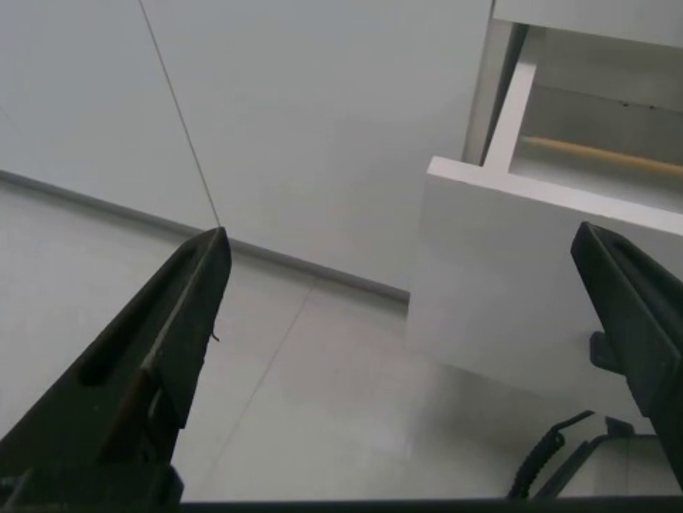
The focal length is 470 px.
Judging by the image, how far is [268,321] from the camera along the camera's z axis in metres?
0.788

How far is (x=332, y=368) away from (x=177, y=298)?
654mm

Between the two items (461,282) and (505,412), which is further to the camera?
(505,412)

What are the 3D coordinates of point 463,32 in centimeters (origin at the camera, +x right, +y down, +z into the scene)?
(10.5, -19.3, 39.7)

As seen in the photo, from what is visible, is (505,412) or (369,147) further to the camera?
(505,412)

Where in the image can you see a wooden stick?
(613, 154)

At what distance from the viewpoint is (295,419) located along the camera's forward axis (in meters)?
0.688

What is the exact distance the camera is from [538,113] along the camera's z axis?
1.959ft

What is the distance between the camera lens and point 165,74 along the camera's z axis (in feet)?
1.861

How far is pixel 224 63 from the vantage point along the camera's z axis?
20.49 inches

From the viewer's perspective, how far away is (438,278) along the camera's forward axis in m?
0.320

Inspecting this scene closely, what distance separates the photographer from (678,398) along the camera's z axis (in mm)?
85

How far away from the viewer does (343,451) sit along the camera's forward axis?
0.656 m

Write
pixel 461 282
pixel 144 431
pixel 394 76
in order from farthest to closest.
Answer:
pixel 394 76
pixel 461 282
pixel 144 431

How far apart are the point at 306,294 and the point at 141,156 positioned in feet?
1.099

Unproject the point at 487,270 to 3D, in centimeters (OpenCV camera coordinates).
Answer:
(9.3, 0.9, 29.4)

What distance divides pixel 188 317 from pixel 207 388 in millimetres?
673

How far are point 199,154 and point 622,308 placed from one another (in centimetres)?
61.6
